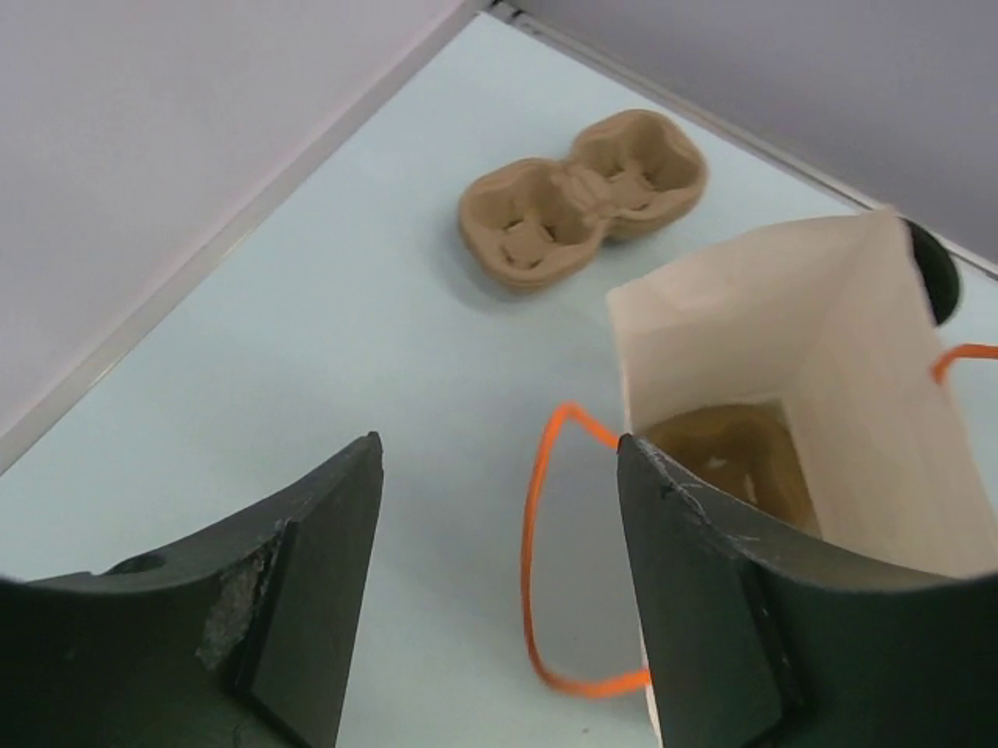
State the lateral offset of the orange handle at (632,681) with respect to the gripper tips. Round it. 9 centimetres to the right
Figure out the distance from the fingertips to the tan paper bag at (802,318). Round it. 19 centimetres
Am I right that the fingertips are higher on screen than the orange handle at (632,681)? yes
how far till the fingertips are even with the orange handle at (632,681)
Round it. 2 centimetres
